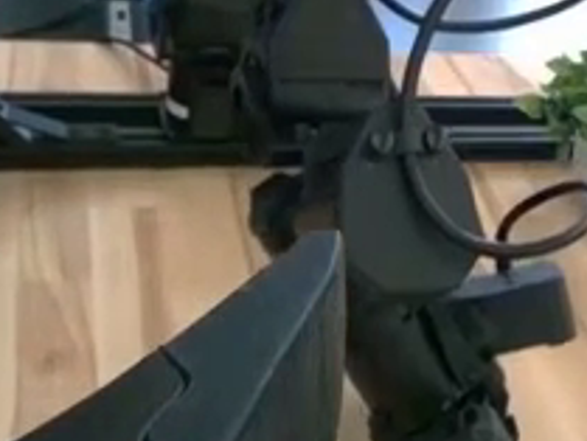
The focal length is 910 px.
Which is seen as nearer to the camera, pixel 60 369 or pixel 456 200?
pixel 456 200

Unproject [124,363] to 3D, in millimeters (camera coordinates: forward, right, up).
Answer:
(543, -92, -79)

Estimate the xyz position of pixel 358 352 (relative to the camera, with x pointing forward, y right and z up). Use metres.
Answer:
(0.421, 0.031, -0.059)

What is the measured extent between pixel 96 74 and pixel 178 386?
72.3cm

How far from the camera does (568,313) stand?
43.3 centimetres

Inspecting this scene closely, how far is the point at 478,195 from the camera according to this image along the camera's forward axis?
0.714 meters

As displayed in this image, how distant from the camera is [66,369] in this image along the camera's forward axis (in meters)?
0.535

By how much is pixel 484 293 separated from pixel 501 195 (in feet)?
0.995

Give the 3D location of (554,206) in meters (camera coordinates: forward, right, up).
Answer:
(0.715, 0.210, 0.011)

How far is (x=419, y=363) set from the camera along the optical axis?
16.46 inches

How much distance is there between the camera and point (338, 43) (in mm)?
418

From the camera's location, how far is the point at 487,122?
2.556 feet

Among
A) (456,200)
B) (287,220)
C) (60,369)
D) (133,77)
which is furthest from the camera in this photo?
(133,77)

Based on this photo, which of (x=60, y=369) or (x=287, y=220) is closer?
(x=287, y=220)

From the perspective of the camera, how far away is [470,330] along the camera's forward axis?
42.7 cm

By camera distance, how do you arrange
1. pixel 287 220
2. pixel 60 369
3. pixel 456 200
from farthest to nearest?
pixel 60 369 > pixel 287 220 > pixel 456 200

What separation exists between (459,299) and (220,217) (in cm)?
26.4

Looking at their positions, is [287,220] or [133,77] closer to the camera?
[287,220]

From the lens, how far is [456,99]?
79.2 cm

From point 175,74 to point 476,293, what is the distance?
0.324 meters

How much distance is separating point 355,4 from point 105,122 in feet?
1.098

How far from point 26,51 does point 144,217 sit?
230 mm

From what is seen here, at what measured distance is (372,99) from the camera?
1.393ft
